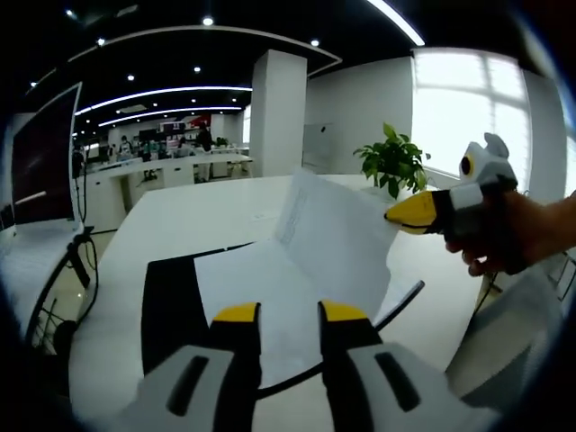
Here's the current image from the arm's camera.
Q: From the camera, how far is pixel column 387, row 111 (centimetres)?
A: approximately 222.3cm
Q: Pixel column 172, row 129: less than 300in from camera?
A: yes
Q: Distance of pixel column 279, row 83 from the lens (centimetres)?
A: approximately 244.1cm
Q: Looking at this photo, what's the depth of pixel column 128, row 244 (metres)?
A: approximately 0.369m
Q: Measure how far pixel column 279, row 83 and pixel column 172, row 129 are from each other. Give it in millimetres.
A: approximately 3188mm
